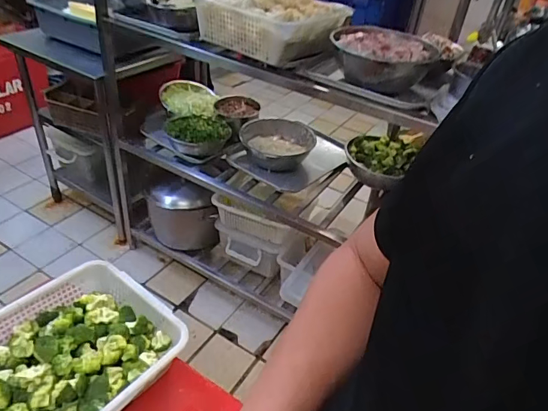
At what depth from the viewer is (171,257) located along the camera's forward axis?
1.785 meters

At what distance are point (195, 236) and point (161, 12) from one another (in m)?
0.874

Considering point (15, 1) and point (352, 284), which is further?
point (15, 1)

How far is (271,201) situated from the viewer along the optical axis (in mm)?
1392

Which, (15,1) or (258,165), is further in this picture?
(15,1)

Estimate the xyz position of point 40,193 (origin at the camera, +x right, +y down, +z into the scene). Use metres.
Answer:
(-1.100, -0.058, 2.055)

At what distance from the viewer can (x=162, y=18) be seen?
3.623 ft

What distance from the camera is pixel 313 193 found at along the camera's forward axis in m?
1.483

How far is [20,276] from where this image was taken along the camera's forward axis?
5.618ft

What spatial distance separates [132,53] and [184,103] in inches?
9.47

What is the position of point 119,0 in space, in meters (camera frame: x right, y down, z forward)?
(-0.432, -0.572, 1.214)

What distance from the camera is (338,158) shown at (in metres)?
1.658

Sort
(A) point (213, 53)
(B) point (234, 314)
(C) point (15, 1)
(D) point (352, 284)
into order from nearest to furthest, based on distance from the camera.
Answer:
(D) point (352, 284) → (A) point (213, 53) → (B) point (234, 314) → (C) point (15, 1)

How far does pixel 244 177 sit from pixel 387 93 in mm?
653

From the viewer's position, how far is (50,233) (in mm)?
1853

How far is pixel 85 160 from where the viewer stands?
5.976ft

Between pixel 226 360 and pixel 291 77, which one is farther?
pixel 226 360

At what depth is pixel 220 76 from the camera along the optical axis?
8.713 feet

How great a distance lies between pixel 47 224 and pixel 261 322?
3.429ft

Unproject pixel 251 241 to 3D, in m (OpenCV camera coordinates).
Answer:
(-0.083, 0.134, 1.617)

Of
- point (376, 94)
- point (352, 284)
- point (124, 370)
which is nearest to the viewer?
point (352, 284)

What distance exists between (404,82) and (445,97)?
3.90 inches

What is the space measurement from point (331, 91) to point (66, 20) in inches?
38.10
